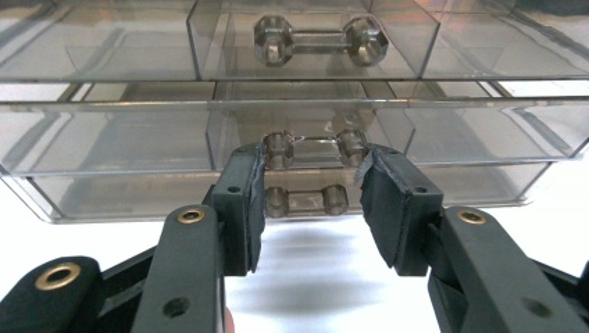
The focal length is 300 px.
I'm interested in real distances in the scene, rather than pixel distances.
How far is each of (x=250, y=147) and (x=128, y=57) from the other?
4.1cm

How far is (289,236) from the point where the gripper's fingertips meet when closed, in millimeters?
36

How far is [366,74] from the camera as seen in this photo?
0.081 metres

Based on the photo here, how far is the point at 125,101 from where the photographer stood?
3.29 inches

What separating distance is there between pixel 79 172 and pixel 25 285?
0.175 feet

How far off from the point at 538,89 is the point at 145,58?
11.5 cm

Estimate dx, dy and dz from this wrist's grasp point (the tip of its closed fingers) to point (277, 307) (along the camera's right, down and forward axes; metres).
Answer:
(-0.016, 0.046, 0.002)

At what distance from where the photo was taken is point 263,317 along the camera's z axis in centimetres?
11.3

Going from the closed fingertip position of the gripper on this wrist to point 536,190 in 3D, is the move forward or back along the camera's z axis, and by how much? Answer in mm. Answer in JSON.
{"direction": "forward", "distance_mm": 22}

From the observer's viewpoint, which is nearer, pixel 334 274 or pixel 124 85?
pixel 124 85

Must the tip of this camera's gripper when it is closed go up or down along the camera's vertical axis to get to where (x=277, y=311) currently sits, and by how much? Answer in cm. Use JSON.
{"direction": "down", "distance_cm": 4.8}

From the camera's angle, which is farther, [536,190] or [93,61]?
[536,190]

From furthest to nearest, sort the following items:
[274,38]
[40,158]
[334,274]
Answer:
[334,274] > [40,158] > [274,38]

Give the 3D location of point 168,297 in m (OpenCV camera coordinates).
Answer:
(-0.021, 0.022, 0.050)

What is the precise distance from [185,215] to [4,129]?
2.49 inches

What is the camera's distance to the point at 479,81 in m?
0.089

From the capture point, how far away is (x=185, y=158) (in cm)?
9.8

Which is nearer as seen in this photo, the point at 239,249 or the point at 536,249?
the point at 239,249

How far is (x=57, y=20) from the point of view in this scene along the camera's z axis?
0.071 meters

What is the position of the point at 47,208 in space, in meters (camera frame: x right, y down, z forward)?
(-0.103, 0.018, 0.125)

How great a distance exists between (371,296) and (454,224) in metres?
0.064

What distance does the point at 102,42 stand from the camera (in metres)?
0.075

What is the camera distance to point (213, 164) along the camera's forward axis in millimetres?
99

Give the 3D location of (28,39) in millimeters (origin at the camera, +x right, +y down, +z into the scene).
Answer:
(-65, -31, 73)

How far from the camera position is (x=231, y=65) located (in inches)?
3.12

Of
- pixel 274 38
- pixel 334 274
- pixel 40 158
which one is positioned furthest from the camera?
pixel 334 274
